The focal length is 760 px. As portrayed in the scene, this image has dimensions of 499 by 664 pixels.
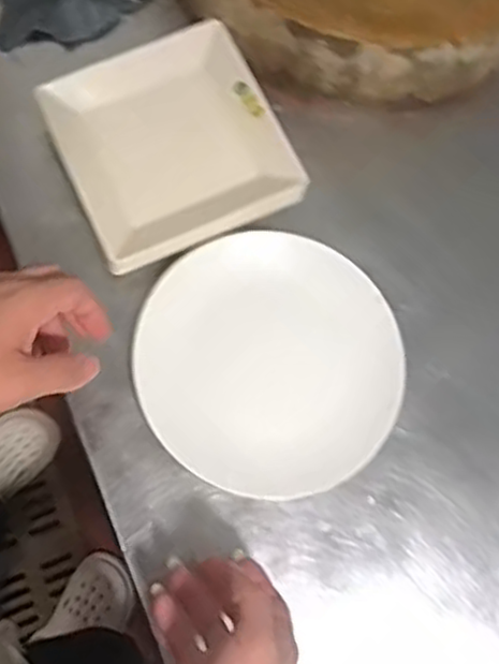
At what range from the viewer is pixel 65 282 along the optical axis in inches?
18.82

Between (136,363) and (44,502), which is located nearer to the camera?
(136,363)

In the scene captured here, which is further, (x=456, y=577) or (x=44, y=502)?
(x=44, y=502)

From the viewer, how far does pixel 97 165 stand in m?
0.68

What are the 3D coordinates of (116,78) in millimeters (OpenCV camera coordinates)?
(-123, -233, 676)

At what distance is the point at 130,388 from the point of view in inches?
25.55

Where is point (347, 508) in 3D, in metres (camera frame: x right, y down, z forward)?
(0.080, 0.148, 0.658)

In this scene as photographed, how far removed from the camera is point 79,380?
0.47m

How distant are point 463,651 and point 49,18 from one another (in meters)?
0.68

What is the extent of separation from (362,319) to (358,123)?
226mm

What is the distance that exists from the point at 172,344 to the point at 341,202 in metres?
0.25

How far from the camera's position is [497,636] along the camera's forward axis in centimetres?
64.3

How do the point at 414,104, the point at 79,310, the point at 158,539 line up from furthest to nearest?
the point at 414,104 > the point at 158,539 > the point at 79,310

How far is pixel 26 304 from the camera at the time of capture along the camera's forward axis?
1.447 feet

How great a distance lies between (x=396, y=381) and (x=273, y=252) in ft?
0.50

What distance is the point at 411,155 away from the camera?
76.9cm

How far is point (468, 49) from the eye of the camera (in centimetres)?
66.7

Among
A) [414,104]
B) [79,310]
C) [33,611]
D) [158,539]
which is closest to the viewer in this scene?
[79,310]

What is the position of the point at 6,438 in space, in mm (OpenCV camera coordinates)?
(-448, 194, 1378)

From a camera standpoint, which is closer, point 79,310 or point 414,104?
point 79,310

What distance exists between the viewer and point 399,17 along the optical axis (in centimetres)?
67.0

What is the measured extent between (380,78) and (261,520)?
0.40 m

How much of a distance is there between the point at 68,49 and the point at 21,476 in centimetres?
88.3
